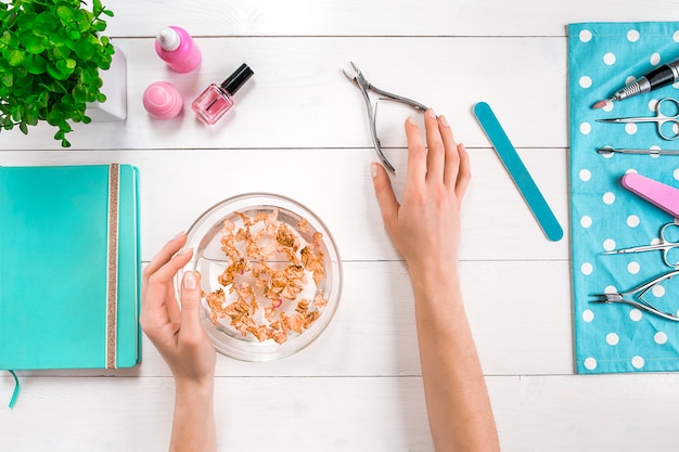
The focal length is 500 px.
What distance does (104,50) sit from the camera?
0.60 metres

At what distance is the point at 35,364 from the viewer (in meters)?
0.70

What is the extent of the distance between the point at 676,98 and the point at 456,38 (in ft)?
1.07

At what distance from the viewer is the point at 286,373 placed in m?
0.72

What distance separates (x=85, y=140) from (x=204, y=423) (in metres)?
0.43

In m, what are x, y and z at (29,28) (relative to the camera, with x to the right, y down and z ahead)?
(-0.32, -0.21, 0.53)

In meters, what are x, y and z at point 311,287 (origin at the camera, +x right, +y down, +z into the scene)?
(-0.04, 0.08, 0.69)

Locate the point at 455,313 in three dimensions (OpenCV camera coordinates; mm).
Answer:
(157, 119, 685)

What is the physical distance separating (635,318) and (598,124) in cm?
28

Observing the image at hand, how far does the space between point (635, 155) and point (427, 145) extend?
0.30 m

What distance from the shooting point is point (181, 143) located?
2.37 feet

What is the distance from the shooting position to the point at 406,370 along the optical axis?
2.36ft

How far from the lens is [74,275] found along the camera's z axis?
70 cm

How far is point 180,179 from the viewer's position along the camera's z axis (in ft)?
2.37

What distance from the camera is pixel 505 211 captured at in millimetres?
730

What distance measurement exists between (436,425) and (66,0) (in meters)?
0.67

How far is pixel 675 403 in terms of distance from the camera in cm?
73

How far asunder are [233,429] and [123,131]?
1.49ft
